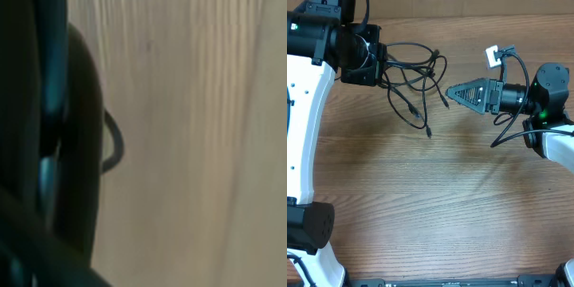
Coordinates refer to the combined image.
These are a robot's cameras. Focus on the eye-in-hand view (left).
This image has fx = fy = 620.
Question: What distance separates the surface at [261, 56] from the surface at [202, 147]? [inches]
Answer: 4.2

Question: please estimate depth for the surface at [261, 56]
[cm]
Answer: 57.8

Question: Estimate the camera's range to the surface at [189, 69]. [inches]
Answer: 21.2

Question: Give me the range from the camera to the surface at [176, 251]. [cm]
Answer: 72.9

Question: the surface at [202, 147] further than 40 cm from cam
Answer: Yes.

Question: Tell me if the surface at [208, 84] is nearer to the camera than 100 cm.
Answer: Yes.

